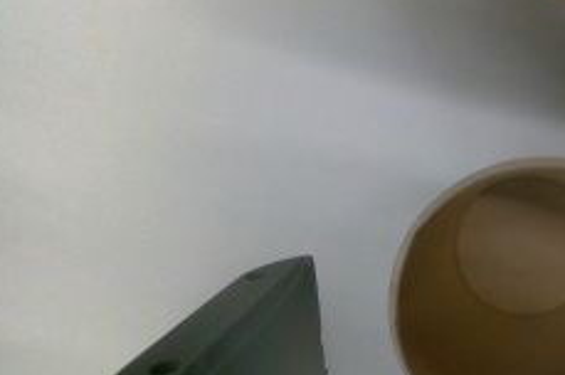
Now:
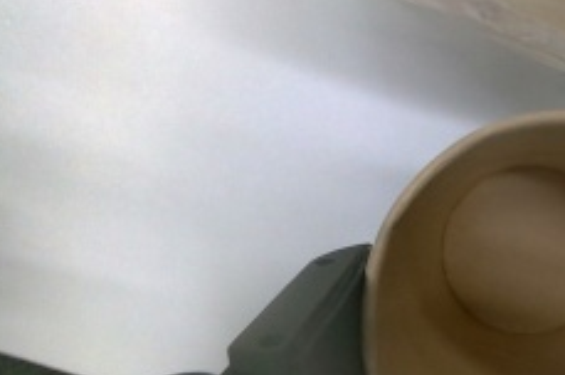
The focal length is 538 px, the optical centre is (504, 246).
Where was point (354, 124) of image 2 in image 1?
[382, 124]
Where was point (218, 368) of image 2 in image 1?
out of view
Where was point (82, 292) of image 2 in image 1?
[39, 362]
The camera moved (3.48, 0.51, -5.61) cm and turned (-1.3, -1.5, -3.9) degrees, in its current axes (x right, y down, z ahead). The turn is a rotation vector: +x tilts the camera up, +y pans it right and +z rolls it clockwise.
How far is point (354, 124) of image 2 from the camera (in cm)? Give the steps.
Same point in image 1: (382, 124)
Lens distortion: small
Corrected for the turn = (382, 124) rotated by (1.3, 1.5, 3.9) degrees = (405, 104)
Disparity in x = 405 - 354 = 51 px
Pixels from centre = 405 - 504 = -99 px
Depth = (focal length * move right - pixels from centre * move ahead) / disparity = (538 * 3.48 - (-99) * (-5.61)) / 51 = (1872.24 - 555.39) / 51 = 1316.85 / 51 = 25.8 cm
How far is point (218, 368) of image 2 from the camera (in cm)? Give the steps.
Same point in image 1: out of view, so can't triangulate
Estimated depth ≈ 28.4 cm
